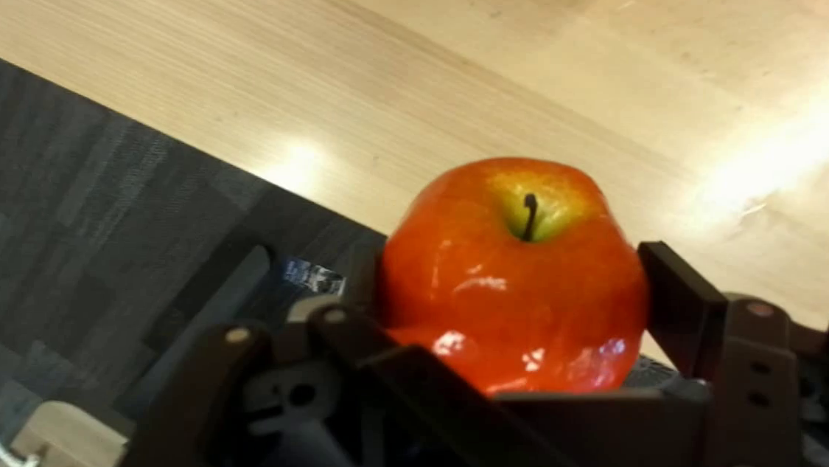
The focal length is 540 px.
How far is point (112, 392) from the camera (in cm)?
180.1
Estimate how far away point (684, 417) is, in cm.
8.9
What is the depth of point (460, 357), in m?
0.13
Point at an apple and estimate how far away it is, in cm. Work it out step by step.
Pixel: (513, 288)
Opposite edges: (378, 277), (643, 273)
Size in the image = √((643 - 378)² + (277 - 273)²) = 265 px
True size ≈ 7.0 cm
Distance = focal length · true size / size in the image = 540 · 7.0 / 265 = 14.3 cm
